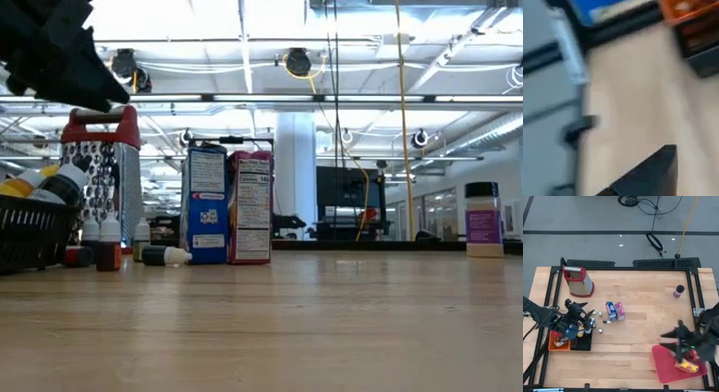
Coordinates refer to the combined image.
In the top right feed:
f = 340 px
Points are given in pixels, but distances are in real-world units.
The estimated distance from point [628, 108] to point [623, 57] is 16 cm.
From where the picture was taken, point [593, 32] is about 77 cm away.
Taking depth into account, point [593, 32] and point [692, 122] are 38 cm apart.
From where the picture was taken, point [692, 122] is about 47 cm away.
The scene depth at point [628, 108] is 56 cm.
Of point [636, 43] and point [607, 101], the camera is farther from point [636, 43].
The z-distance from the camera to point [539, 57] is 80 cm.
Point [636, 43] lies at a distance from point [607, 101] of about 16 cm.
